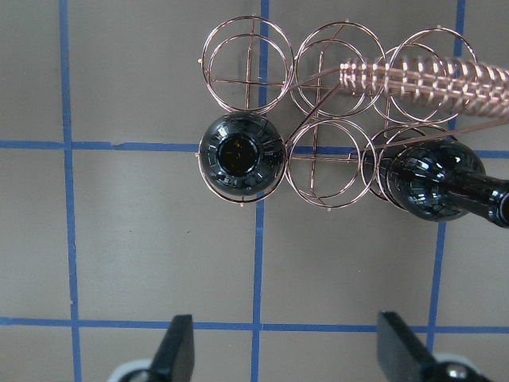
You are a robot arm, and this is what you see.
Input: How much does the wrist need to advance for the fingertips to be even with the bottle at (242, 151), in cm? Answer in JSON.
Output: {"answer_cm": 5.8}
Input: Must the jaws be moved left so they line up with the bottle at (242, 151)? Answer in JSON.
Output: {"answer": true}
